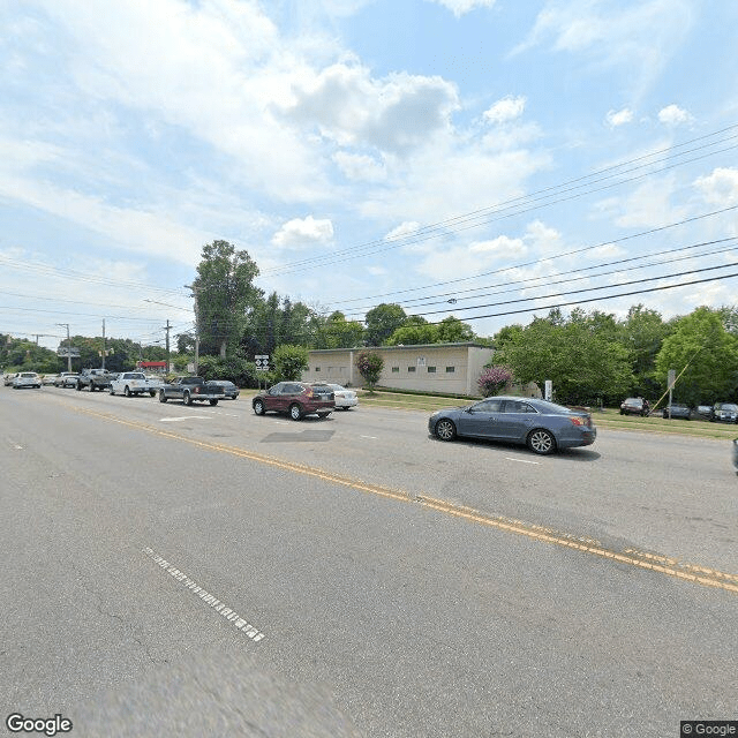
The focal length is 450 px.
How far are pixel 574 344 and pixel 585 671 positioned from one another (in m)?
37.5

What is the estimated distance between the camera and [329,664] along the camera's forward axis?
2.87 meters

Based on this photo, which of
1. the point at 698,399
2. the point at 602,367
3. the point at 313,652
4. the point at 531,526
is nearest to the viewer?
the point at 313,652

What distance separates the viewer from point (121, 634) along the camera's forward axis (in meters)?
3.21

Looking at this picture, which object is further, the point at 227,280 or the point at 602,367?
the point at 227,280

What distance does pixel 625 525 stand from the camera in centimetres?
567

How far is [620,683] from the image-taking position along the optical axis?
108 inches

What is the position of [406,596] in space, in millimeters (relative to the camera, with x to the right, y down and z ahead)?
(317, 1924, 3781)

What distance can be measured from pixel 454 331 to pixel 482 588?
248ft

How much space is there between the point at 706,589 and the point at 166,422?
16.4 m

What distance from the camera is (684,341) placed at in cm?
4644

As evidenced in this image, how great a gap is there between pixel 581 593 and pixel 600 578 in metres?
0.44

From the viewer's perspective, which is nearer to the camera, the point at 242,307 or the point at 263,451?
the point at 263,451

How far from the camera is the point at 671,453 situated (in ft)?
38.3

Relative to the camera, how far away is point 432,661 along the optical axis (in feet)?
9.55

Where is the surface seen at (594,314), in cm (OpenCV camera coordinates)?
(3349, -814, 6650)

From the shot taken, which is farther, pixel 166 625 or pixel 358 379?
pixel 358 379

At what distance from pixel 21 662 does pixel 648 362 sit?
7006cm

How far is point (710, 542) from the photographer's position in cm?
512

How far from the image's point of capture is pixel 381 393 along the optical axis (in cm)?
3938

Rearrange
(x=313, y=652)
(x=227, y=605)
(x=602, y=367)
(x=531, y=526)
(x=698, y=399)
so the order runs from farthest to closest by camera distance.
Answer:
(x=698, y=399) > (x=602, y=367) > (x=531, y=526) > (x=227, y=605) > (x=313, y=652)

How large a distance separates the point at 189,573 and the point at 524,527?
382cm

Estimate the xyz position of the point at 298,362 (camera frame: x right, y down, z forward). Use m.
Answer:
(-6.58, -0.59, 41.56)
